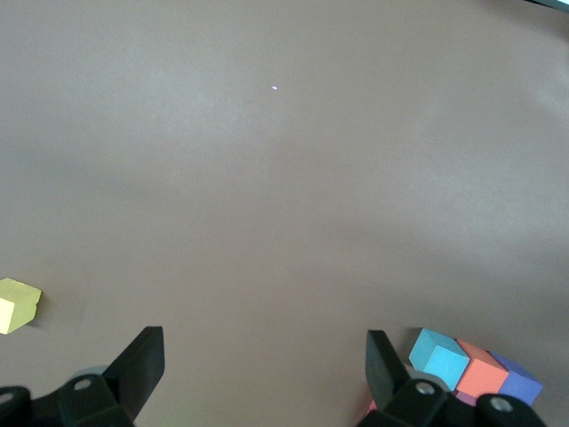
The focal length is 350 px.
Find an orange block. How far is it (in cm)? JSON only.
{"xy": [484, 375], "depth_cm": 52.6}
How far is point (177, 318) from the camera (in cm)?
59.9
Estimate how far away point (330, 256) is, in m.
0.574
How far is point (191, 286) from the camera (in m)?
0.590
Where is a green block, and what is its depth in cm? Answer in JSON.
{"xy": [19, 297], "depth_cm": 56.2}
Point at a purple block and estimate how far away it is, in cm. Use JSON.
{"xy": [520, 384], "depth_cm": 52.6}
